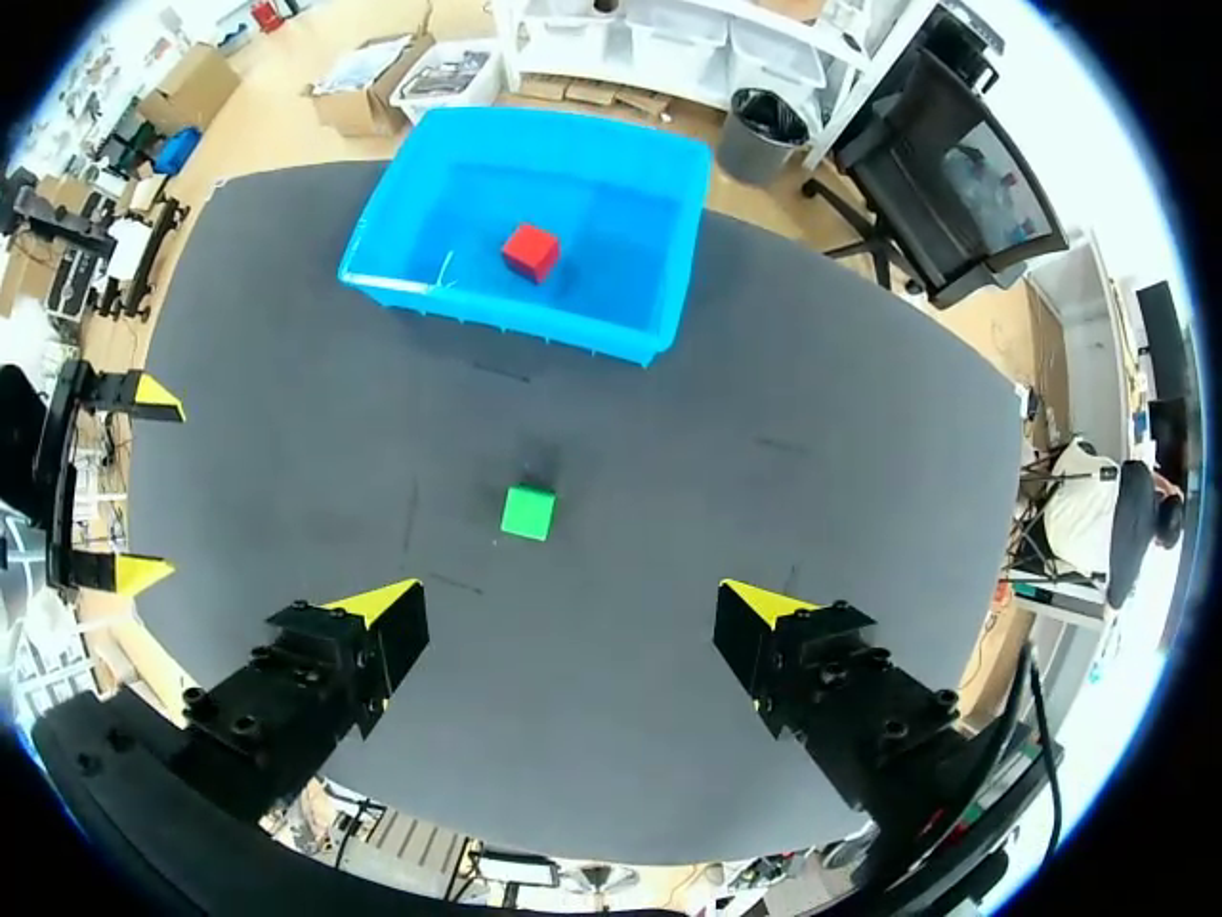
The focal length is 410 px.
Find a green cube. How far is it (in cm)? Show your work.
Pixel: (527, 505)
Edge pixels: (523, 535), (533, 488)
Apparent size = sqrt((533 - 523)^2 + (535 - 488)^2) = 48 px
Actual size: about 3.1 cm
Depth = focal length * actual size / apparent size = 410 * 3.1 / 48 = 26.5 cm
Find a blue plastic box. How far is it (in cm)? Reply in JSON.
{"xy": [608, 186], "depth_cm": 28.5}
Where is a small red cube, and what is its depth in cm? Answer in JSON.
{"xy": [531, 249], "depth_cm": 25.3}
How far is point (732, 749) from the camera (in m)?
0.27
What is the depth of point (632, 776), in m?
0.27
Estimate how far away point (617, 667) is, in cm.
27.7
